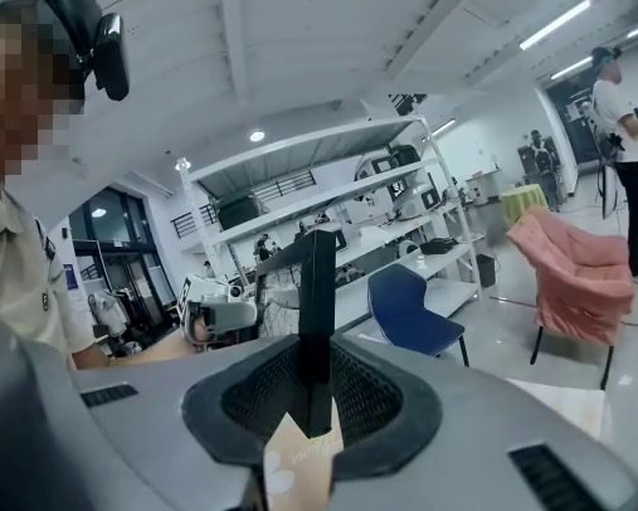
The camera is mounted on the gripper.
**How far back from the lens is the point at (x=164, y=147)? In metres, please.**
1.64

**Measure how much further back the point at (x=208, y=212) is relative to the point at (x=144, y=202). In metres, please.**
1.81

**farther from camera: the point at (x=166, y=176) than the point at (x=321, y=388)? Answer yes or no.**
Yes

